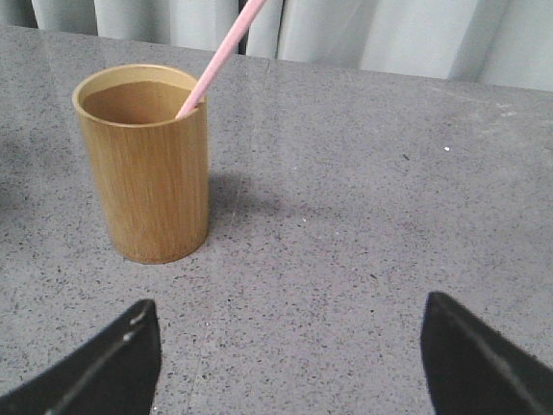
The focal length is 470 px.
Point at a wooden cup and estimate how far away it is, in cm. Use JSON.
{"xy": [149, 155], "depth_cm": 29.6}
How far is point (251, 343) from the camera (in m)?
0.328
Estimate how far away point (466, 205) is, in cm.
45.9
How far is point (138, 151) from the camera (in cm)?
29.2
